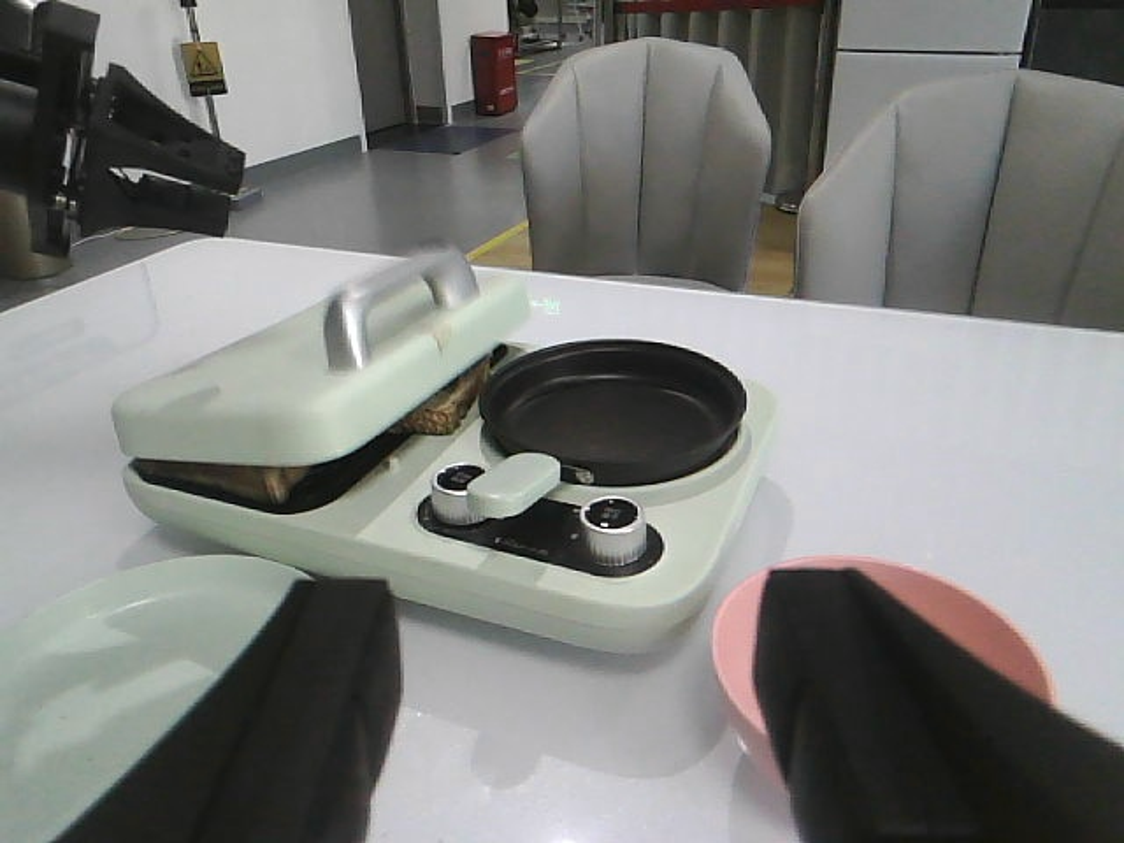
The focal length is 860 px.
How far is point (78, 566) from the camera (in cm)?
52.7
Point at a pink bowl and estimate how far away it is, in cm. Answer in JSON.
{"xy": [961, 615], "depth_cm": 39.2}
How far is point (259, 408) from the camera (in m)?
0.437
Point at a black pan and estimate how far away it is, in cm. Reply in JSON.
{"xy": [626, 411], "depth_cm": 56.1}
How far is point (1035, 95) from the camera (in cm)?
116.5
